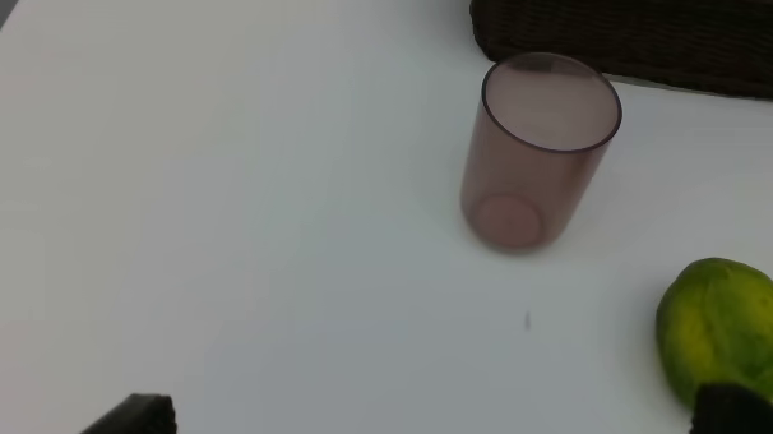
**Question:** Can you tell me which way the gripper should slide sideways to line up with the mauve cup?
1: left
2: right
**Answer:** 2

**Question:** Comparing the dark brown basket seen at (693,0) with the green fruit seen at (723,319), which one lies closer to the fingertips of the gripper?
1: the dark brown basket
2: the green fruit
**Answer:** 2

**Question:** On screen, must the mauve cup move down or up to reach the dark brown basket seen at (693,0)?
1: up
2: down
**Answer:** 1

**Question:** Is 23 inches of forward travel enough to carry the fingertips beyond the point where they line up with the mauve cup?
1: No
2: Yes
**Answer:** 2

